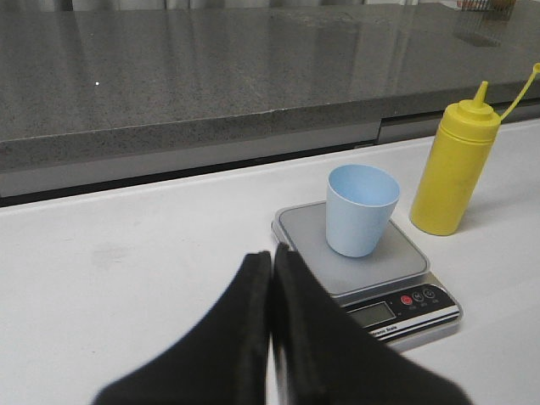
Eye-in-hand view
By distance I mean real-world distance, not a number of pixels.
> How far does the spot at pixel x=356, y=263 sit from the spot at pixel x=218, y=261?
~15.9 centimetres
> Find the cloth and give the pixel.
I can't see the cloth here.
